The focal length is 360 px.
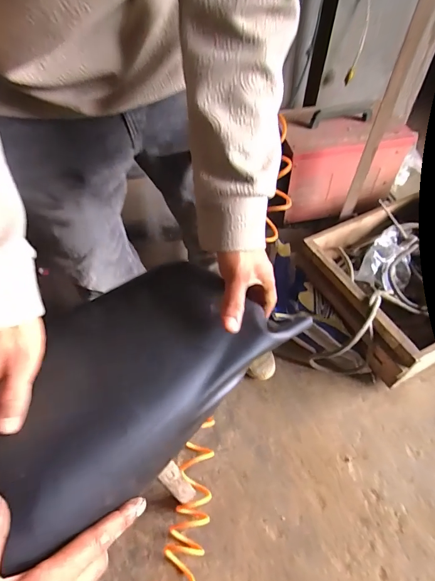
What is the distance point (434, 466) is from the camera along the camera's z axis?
2.687ft

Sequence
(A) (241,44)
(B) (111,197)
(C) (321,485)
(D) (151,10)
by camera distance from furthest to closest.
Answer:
(C) (321,485), (B) (111,197), (D) (151,10), (A) (241,44)

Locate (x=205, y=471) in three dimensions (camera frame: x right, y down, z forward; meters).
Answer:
(-0.027, 0.425, 0.838)

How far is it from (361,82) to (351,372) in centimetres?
89.6

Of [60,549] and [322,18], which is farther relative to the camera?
[322,18]

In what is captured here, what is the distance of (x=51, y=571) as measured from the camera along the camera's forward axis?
0.872 ft

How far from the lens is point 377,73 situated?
1.105 metres

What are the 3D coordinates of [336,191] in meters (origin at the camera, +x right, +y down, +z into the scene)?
(0.362, -0.301, 1.086)

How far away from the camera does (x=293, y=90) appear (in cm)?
108.1

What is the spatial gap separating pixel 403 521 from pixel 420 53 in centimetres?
132.7

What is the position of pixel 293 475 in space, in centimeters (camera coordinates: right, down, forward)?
(17.6, 42.6, 82.2)

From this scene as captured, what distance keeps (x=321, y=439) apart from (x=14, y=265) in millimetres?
794

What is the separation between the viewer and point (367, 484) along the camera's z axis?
807 millimetres

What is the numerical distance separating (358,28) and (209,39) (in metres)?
0.962

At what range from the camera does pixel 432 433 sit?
85.9cm

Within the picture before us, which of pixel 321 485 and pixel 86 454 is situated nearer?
pixel 86 454

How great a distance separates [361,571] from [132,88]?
37.52 inches

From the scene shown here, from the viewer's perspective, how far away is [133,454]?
12.69 inches

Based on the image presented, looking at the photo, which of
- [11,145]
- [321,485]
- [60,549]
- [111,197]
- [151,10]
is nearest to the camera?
[60,549]

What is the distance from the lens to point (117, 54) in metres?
0.351

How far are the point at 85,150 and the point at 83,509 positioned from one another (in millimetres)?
408

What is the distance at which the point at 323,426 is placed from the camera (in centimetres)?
88.1

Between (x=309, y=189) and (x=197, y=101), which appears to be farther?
(x=309, y=189)
